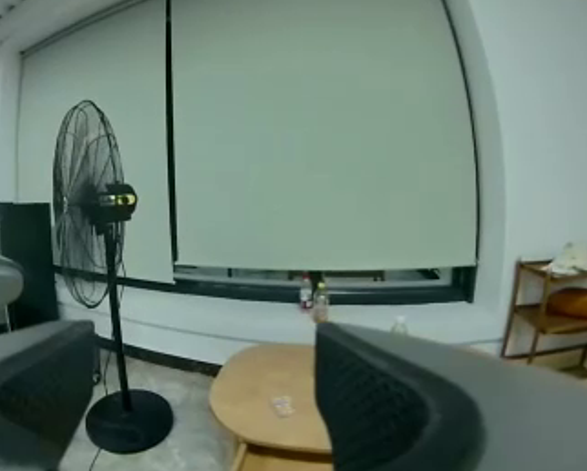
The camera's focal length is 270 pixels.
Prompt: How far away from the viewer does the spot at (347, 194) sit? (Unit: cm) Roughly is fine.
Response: It's roughly 156 cm from the lens.

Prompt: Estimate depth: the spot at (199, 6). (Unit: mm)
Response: That's 1389 mm.

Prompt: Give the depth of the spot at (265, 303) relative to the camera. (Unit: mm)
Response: The depth is 1740 mm.

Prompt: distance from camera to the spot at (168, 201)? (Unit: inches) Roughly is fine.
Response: It's about 63 in away.

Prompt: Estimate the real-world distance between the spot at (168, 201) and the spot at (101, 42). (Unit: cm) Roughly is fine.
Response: About 143 cm apart.

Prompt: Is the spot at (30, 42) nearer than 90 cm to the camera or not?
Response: No

